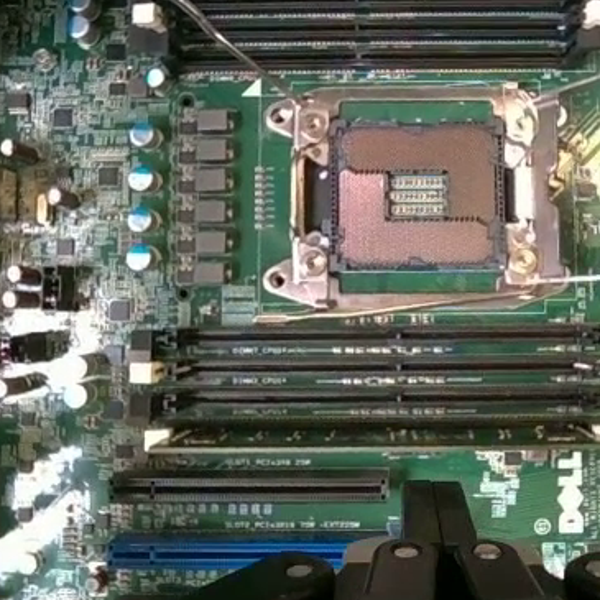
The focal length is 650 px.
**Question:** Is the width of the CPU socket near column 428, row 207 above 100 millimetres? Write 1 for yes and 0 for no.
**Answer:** 0

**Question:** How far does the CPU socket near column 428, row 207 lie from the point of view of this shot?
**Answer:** The depth is 21.9 centimetres.

